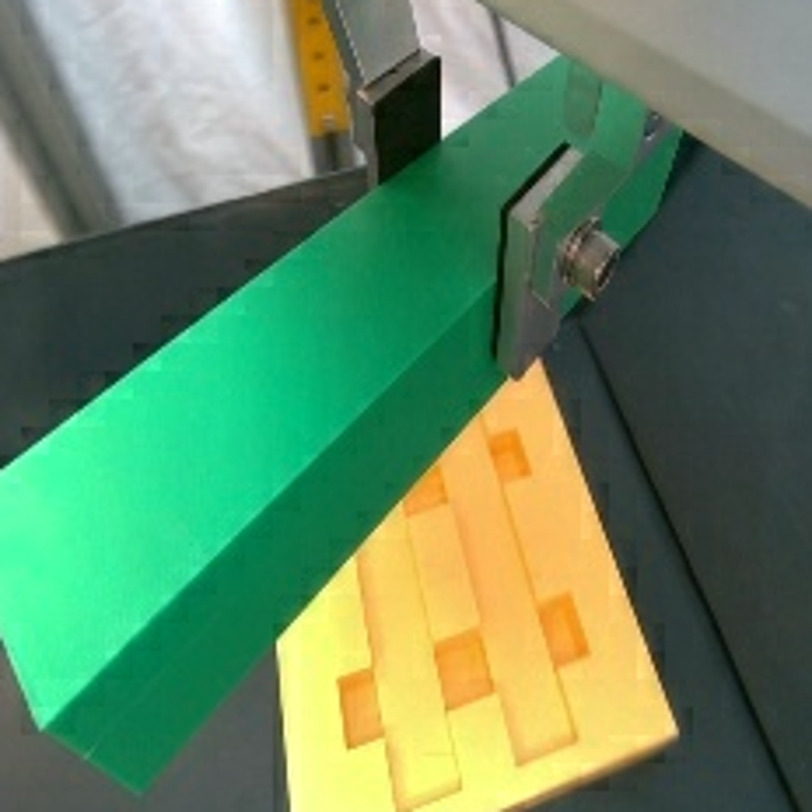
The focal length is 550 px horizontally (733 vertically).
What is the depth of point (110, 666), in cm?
8.5
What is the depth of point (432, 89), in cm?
15.0
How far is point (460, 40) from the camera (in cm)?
49.5
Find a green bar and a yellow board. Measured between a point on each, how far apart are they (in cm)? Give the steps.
Green bar: at (148, 551), depth ~ 9.4 cm
Yellow board: at (484, 659), depth ~ 36.4 cm
Gap across the image ~ 14.0 cm
Depth gap = 36.4 - 9.4 = 27.0 cm
Straight-line distance = sqrt(gap across the image**2 + depth gap**2) = sqrt(14.0**2 + 27.0**2) = 30.4 cm
